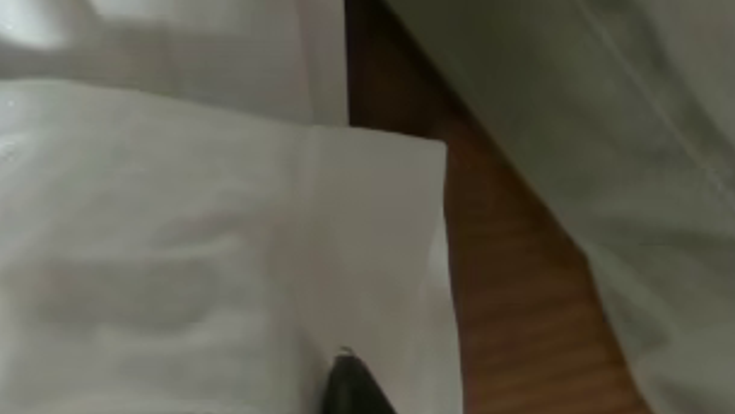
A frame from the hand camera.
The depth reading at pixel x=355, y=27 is 15.0cm.
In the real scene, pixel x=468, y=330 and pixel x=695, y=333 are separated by 4.5cm, point to point.
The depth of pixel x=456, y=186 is 15.6cm.
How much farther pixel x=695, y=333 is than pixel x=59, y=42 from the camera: 2.7cm.
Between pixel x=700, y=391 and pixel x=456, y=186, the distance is 6.3cm.
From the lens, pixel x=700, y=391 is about 16.5cm away.
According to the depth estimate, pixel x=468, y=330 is 15.8cm from the camera.
